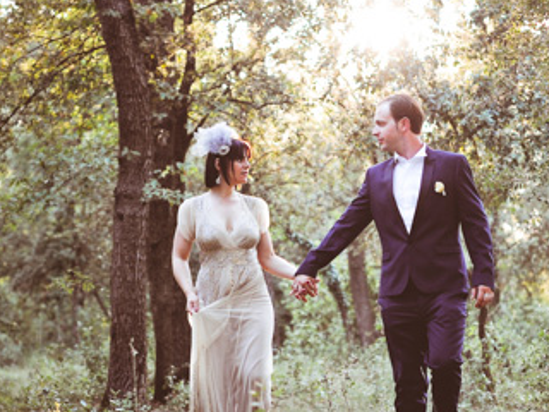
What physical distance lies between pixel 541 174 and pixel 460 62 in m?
2.35

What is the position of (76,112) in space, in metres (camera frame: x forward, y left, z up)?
(14.86, 3.65, 1.72)

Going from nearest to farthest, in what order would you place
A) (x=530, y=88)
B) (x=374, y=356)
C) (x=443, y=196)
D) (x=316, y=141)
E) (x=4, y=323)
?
(x=443, y=196) → (x=530, y=88) → (x=374, y=356) → (x=316, y=141) → (x=4, y=323)

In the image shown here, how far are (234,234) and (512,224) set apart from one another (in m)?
18.3

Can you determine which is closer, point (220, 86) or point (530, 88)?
point (530, 88)

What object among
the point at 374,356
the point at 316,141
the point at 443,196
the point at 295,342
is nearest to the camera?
the point at 443,196

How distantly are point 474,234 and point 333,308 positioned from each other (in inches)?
1096

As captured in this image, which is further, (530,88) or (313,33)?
(313,33)

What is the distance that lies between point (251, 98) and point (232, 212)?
7230 millimetres

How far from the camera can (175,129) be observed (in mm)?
13931

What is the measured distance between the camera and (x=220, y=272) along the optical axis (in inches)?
265

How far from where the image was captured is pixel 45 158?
47.5 ft

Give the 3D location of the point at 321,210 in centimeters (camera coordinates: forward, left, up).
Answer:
(2254, -139, -13)

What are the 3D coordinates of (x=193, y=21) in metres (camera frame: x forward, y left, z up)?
(13.56, 1.37, 3.14)

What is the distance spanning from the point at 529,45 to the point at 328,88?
7689 millimetres

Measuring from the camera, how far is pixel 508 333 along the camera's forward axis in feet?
60.5

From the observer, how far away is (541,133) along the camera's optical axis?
34.6ft

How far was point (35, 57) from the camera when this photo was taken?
14858 mm

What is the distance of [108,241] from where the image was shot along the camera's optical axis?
23.4 meters

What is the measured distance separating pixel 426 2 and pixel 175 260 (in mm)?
7394

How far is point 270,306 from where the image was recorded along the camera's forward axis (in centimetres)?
665

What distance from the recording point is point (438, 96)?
11202mm

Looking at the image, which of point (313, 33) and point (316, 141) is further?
point (316, 141)
